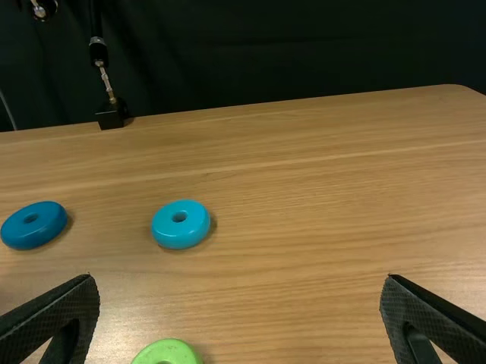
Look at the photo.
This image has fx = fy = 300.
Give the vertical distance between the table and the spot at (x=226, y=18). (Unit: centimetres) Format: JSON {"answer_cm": 14.9}
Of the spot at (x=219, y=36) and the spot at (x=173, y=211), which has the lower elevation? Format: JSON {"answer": "spot at (x=173, y=211)"}
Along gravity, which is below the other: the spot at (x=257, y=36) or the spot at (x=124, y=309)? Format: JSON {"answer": "spot at (x=124, y=309)"}
